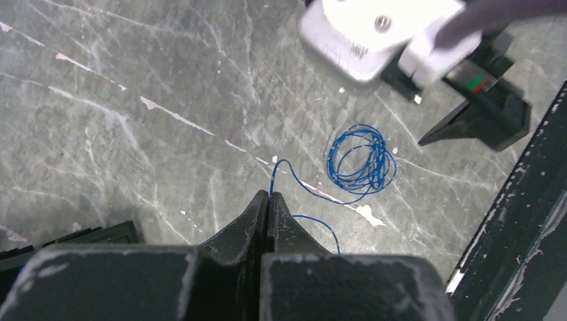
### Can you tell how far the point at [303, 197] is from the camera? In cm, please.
34.6

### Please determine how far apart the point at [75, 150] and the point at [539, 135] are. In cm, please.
55.4

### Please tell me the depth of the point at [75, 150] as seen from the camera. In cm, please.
34.8

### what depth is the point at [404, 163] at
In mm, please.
341

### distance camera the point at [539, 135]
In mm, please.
336

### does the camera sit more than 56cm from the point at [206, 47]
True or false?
false

